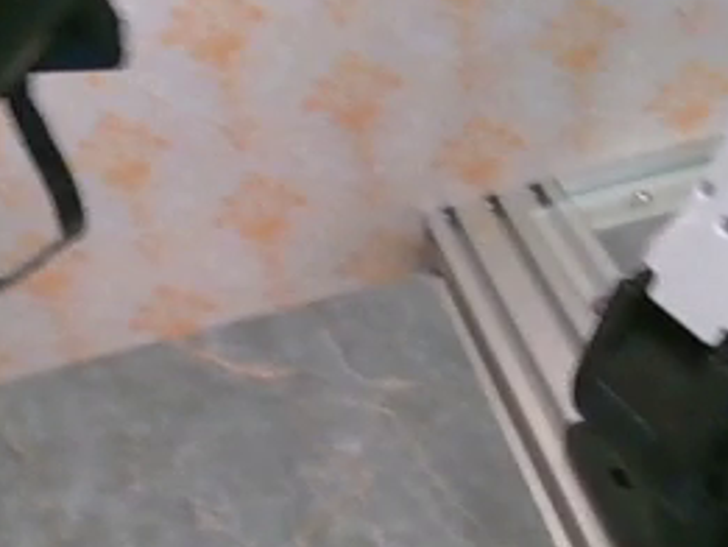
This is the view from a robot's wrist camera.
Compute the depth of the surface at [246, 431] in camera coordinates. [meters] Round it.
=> about 0.59 meters
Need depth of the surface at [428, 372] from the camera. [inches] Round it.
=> about 24 inches
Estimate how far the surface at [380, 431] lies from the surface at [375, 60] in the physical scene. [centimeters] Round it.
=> about 22 centimeters
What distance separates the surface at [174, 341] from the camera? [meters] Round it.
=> about 0.66 meters
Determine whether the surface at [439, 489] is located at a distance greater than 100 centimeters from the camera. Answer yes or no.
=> no
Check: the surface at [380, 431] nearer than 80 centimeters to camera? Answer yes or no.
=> yes
